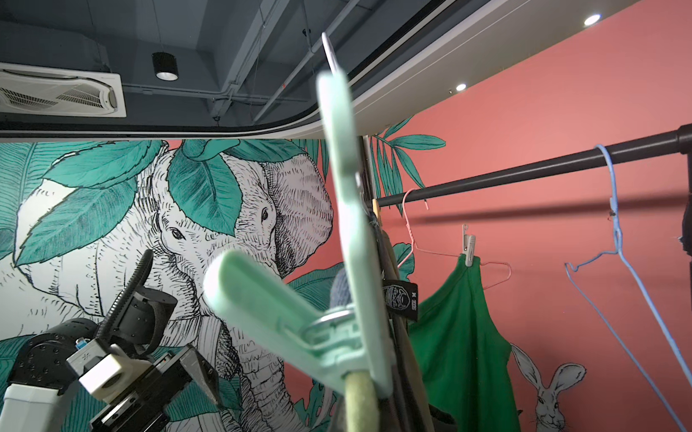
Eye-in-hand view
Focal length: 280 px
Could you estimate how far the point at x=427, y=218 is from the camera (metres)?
About 0.896 metres from the camera.

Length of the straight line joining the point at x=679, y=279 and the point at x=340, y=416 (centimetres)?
I get 71.1 centimetres.

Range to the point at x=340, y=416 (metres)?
Depth: 0.072 metres.

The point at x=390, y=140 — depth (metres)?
0.985 metres.

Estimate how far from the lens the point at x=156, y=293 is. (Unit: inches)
16.8 inches.

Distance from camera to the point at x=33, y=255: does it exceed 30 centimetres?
yes

